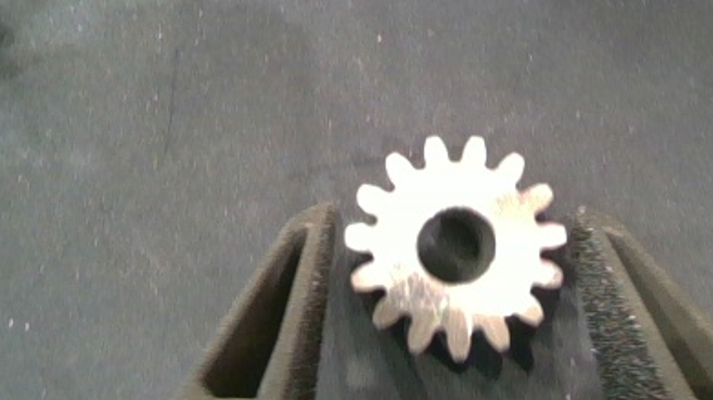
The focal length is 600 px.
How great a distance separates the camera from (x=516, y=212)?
0.360ft

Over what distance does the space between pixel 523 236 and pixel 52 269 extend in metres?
0.105

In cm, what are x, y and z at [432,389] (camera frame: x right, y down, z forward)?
(1.8, 4.4, 13.4)

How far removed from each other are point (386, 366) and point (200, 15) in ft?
0.303

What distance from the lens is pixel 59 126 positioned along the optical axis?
0.467 ft

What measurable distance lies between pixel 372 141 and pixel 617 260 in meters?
0.062

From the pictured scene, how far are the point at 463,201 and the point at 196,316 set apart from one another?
6.8 centimetres

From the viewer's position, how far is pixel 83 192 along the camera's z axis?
5.54 inches

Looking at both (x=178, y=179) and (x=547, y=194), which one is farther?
(x=178, y=179)

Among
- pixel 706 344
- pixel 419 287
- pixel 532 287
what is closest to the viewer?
pixel 706 344

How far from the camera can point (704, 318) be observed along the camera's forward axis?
87mm

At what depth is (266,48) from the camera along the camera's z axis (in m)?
0.143

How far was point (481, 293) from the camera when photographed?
106 millimetres

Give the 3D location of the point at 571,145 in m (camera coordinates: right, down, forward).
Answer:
(0.051, -0.013, 0.138)

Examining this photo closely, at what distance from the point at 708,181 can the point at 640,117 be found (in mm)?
23

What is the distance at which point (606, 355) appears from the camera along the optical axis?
97 millimetres

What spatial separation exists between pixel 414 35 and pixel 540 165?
4.3cm

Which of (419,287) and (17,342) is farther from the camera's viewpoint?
(17,342)

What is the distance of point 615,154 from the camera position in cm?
13.8

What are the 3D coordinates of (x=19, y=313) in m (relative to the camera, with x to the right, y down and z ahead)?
(-0.076, 0.026, 0.138)

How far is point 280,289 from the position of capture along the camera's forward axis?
10.0cm

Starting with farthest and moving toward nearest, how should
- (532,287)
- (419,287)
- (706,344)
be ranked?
1. (532,287)
2. (419,287)
3. (706,344)

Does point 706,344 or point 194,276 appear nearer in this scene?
point 706,344
